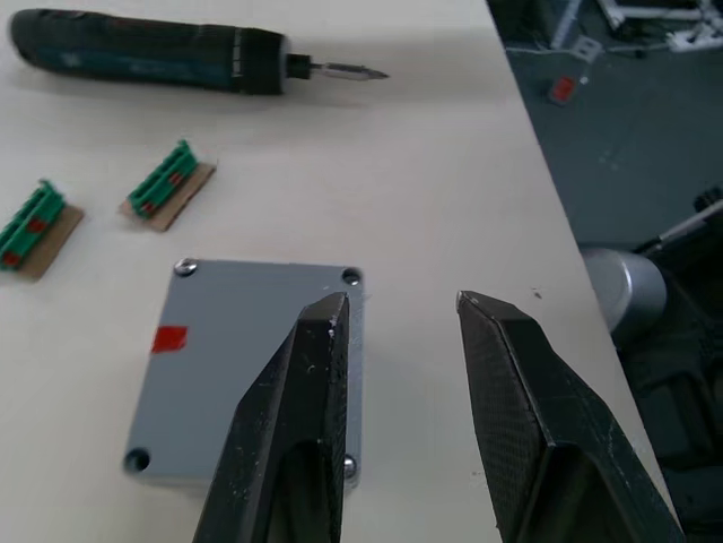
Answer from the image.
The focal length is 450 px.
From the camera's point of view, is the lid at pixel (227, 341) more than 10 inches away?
no
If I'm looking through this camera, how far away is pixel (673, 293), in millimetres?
Somewhere near 330 millimetres.
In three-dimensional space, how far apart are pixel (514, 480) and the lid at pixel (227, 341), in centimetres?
I'd say 10.8 centimetres.
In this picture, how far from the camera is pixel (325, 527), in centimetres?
6.4 centimetres or so.
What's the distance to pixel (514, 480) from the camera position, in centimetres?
Estimated at 6.6 centimetres.
